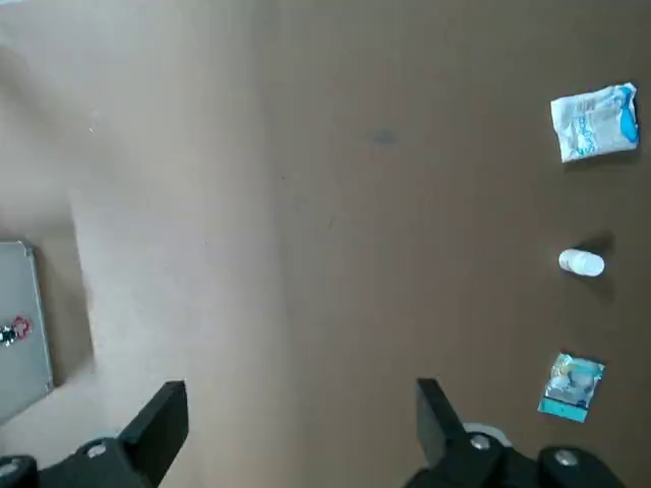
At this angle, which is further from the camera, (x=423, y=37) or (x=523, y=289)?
(x=523, y=289)

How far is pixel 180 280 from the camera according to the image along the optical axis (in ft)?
2.00

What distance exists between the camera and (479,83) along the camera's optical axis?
22.09 inches

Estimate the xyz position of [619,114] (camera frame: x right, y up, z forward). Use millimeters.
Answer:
(407, 183, 543)

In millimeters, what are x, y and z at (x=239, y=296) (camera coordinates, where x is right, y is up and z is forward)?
(-135, -78, 608)

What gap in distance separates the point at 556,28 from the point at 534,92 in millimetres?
89

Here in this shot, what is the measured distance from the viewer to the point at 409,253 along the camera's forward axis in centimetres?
59.1

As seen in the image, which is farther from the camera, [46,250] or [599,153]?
[46,250]

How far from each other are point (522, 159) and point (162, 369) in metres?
0.64

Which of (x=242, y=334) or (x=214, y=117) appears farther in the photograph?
(x=242, y=334)

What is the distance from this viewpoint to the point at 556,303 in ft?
1.94

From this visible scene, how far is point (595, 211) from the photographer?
57.6 cm

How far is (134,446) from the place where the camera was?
105 mm

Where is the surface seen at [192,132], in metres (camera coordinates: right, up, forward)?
(-0.198, 0.168, 0.581)

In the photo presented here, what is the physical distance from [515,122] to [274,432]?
60.1 cm

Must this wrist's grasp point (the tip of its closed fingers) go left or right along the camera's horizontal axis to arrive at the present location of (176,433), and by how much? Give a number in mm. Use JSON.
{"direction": "left", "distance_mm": 42}

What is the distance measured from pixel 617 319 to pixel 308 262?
47.7 centimetres

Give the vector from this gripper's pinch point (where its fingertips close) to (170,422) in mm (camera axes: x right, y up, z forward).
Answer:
(-41, -1, -32)

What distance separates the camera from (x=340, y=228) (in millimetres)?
590

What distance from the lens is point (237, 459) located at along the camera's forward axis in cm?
63.8

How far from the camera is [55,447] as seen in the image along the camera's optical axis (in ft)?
2.12

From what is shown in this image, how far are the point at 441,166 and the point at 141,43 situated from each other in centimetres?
47.4

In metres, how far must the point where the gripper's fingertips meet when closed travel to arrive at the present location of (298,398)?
0.50

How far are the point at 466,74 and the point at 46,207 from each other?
66.1cm

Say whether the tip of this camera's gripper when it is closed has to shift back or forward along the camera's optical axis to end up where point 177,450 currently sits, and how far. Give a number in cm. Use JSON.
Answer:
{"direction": "back", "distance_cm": 2.8}
